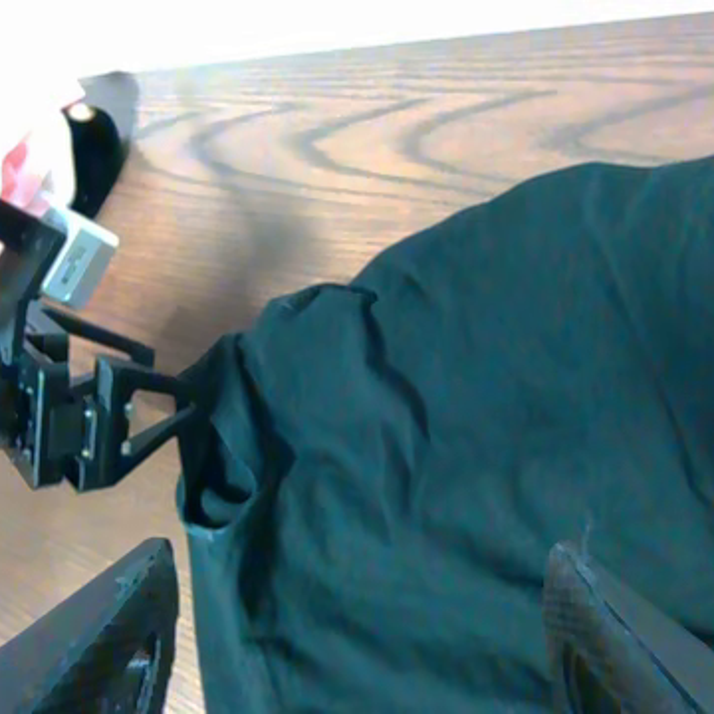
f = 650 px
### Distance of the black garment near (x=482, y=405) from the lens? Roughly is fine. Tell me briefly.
The camera depth at the black garment is 338 millimeters.

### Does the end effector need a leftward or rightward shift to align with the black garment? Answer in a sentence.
To grasp the black garment, the jaws have to slide right.

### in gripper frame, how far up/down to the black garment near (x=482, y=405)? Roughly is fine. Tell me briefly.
Go 94 millimeters down.

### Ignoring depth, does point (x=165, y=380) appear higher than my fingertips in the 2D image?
Yes.

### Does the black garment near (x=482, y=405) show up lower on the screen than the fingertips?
No.

